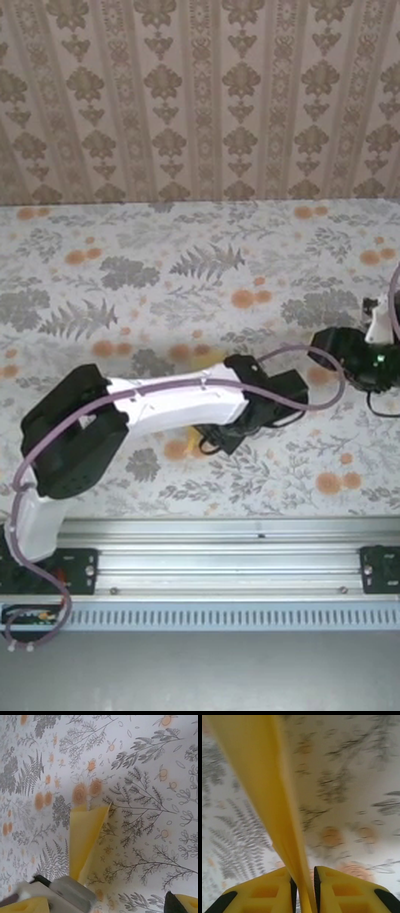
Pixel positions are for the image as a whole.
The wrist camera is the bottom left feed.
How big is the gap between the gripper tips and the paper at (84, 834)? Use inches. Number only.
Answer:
8.9
